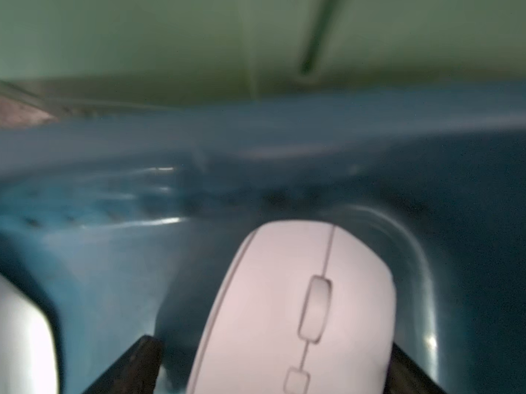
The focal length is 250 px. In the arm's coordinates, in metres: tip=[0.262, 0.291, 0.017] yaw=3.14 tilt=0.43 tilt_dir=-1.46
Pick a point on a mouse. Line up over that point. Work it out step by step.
Mouse: at (291, 313)
Spot straight below the gripper: (260, 350)
Gap right in the image ≈ 0.010 m
Gap up in the image ≈ 0.026 m
Image right, in the arm's axes = (cos(yaw), sin(yaw)) = (cos(3.14), sin(3.14)) = (-1.000, 0.002)
Image up, in the arm's axes = (-sin(yaw), cos(yaw)) = (-0.002, -1.000)
Move = gap right × image right + gap up × image up = 0.010 × (-1.000, 0.002) + 0.026 × (-0.002, -1.000) = (-0.010, -0.026) m
Target = tip + move = (0.262, 0.291) + (-0.010, -0.026) = (0.252, 0.265) m
Distance to move = √((-0.010)² + (-0.026)²) = 0.028 m
Lined up already (within 0.02 m)? 0.028 ≥ 0.02, so no
